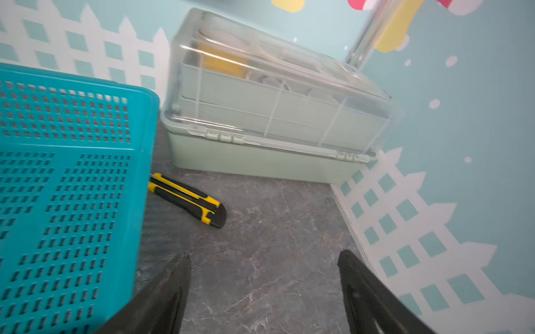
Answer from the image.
- Quick one: lateral offset from the jaws to the yellow-and-black utility knife? Use cm.
- 12.4 cm left
- Give the along-axis distance from the fingertip plane to the yellow-and-black utility knife. Use cm.
- 18.2 cm
